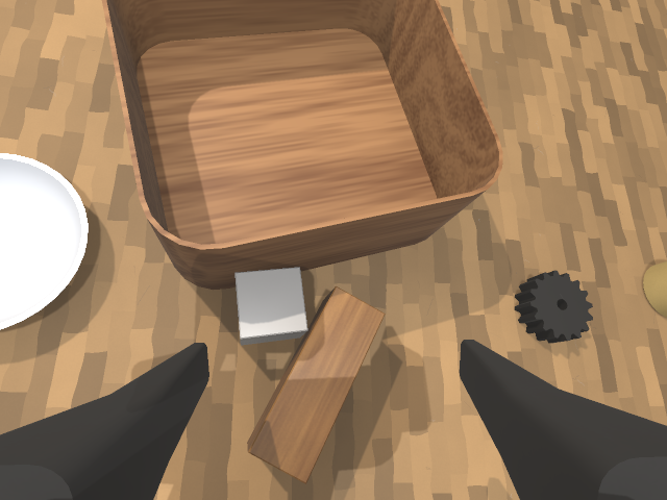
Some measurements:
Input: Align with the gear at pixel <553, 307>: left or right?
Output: Right, judging by the image.
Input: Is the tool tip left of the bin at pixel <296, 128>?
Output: No.
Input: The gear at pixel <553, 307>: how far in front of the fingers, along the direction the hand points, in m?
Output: Approx. 0.104 m.
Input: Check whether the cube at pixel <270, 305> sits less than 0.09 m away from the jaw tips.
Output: Yes.
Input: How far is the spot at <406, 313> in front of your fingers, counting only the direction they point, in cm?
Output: 10.2 cm.
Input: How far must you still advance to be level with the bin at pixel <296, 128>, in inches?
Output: 5.8 in more.
